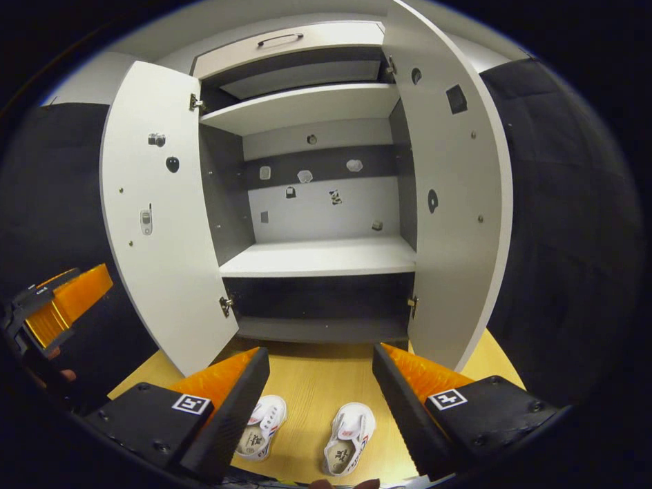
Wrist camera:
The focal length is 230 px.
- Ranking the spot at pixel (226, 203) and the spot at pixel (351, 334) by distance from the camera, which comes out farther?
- That would be the spot at pixel (226, 203).
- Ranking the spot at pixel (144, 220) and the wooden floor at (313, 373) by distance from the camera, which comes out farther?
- That would be the wooden floor at (313, 373).
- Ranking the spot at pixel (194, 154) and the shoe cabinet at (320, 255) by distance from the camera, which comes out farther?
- That would be the shoe cabinet at (320, 255).
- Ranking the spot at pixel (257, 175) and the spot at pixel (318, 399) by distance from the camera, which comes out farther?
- That would be the spot at pixel (257, 175).
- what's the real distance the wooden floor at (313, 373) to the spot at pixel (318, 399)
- Looks like 0.098 m.
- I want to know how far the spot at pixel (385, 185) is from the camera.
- Estimated at 0.667 m.
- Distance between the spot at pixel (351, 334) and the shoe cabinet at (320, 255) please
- It's about 0.238 m.
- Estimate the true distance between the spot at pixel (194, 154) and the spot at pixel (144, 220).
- Approximately 0.227 m.
